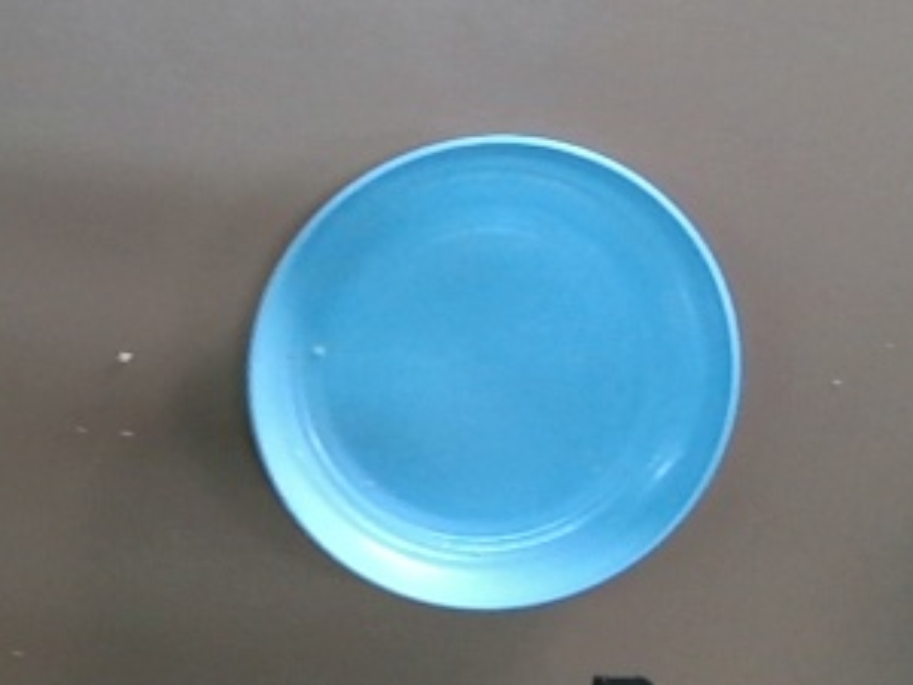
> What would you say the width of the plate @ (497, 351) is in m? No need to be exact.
0.20 m.
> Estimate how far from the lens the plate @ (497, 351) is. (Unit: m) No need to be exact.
0.49 m.
